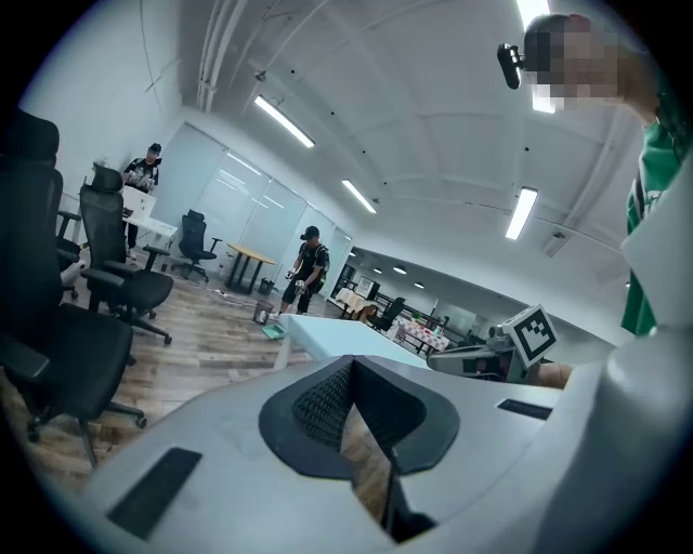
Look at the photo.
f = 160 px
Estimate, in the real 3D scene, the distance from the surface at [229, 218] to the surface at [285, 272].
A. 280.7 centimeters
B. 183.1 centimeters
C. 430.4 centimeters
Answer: B.
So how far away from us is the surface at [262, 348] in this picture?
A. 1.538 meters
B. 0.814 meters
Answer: A.
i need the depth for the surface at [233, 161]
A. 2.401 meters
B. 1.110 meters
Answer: A.
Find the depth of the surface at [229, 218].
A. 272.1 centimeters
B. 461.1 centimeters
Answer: A.
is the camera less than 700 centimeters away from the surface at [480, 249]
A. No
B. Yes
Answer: B.
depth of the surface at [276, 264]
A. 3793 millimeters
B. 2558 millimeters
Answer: A.
